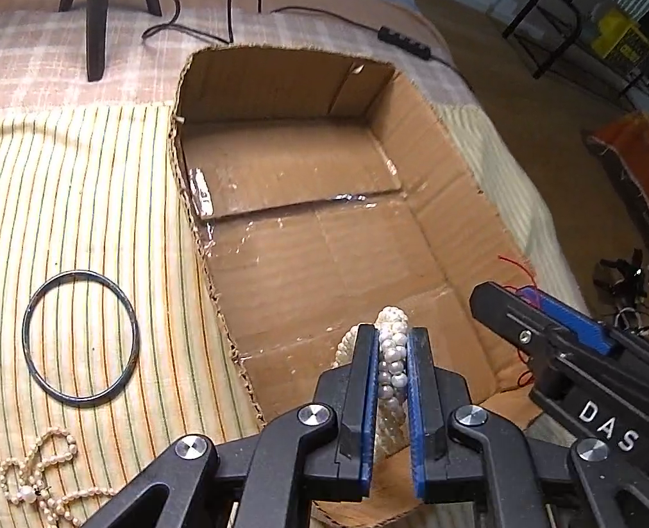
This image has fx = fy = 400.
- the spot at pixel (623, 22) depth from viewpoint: 126cm
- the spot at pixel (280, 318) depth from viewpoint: 22cm
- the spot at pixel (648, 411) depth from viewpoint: 8cm
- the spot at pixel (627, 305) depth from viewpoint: 87cm
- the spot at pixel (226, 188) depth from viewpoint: 24cm
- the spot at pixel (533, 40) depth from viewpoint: 171cm
